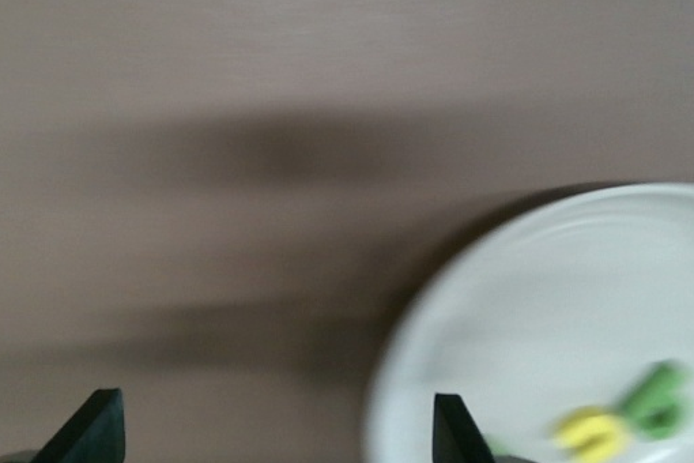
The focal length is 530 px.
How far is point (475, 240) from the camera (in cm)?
21.6
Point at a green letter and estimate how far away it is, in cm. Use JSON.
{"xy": [657, 401], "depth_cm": 22.3}
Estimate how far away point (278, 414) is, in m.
0.24
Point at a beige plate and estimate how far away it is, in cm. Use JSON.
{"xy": [532, 334], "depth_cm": 22.0}
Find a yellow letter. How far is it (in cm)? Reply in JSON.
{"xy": [589, 432], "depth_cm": 22.5}
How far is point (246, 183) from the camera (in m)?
0.21
